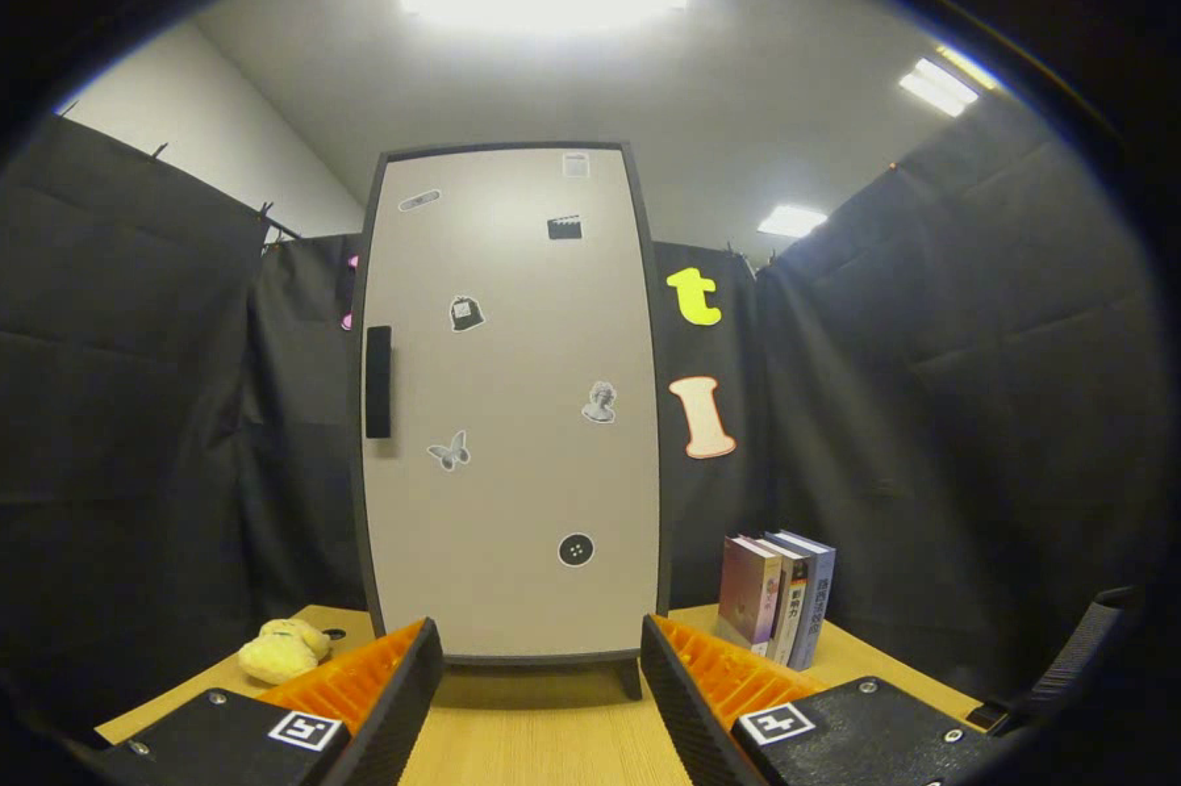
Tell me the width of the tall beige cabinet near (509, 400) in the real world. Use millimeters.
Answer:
~331 mm
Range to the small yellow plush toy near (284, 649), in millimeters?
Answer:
~456 mm
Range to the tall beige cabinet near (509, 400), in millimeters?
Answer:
~471 mm
